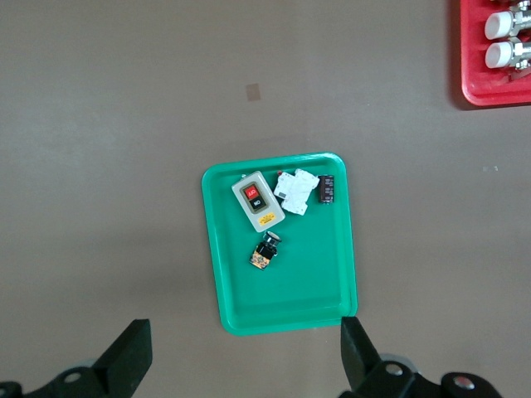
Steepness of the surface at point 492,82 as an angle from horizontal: 0 deg
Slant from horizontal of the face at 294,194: 1 deg
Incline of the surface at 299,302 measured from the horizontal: 2 deg
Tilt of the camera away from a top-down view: 7 deg
